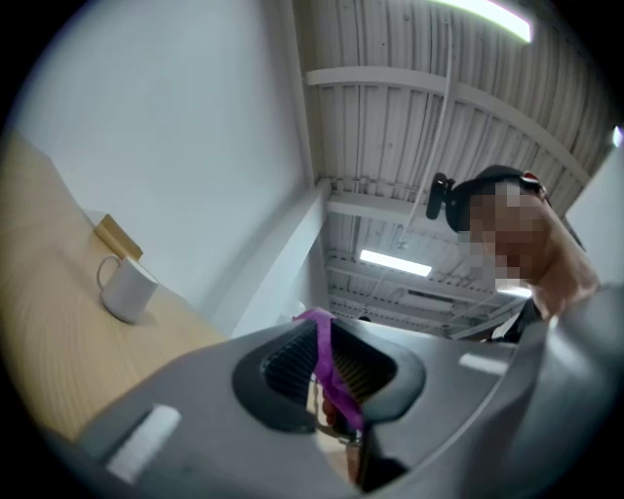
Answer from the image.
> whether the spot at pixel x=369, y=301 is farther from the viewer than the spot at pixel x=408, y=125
Yes.
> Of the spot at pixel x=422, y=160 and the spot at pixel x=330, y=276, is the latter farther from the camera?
Yes.
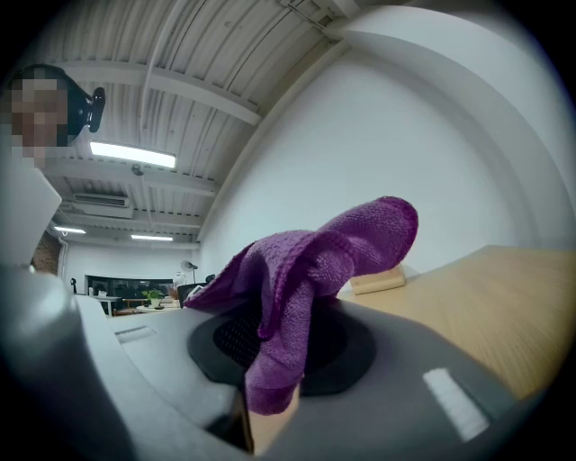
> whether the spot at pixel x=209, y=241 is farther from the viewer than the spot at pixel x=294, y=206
Yes.
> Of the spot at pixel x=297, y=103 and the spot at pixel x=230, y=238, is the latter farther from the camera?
Yes.
